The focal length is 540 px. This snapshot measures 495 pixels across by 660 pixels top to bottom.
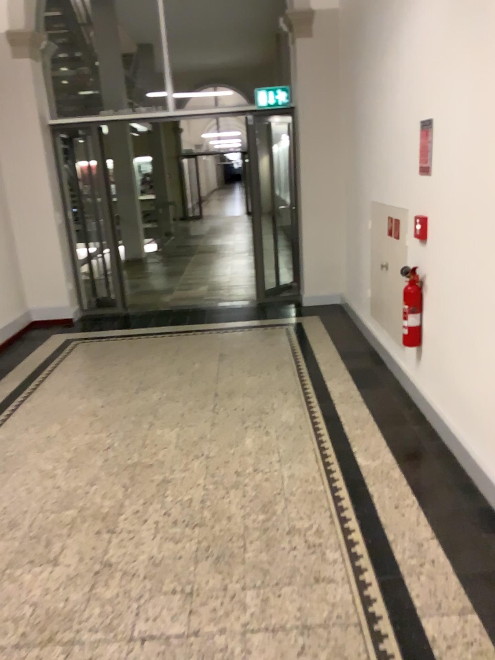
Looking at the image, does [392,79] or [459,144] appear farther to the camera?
[392,79]

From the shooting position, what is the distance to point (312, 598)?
2018mm

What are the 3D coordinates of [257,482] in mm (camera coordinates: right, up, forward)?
(59, -817, 2783)

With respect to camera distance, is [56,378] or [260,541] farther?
[56,378]

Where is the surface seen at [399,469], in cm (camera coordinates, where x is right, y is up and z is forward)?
(79, -76, 281)

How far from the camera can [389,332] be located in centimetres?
395

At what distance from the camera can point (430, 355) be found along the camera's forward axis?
3086mm

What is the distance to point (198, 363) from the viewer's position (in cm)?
457

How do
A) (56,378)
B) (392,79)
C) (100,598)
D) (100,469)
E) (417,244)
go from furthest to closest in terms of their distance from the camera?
(56,378), (392,79), (417,244), (100,469), (100,598)

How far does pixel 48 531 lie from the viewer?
98.3 inches

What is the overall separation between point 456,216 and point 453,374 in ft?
2.65

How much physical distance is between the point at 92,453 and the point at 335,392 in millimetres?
1683

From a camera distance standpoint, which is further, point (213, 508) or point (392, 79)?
point (392, 79)

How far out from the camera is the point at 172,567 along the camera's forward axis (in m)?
2.22

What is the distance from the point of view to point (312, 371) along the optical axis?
4246 mm

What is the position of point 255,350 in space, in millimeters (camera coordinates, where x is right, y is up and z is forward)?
(78, -247, 4812)

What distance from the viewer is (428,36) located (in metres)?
2.85

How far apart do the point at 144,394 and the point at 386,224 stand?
2152mm

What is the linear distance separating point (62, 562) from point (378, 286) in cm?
302

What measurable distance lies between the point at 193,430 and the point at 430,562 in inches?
65.1

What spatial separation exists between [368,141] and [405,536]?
3.08m

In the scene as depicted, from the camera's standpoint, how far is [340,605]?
77.7 inches

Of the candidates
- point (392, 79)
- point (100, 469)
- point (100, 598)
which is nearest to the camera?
point (100, 598)
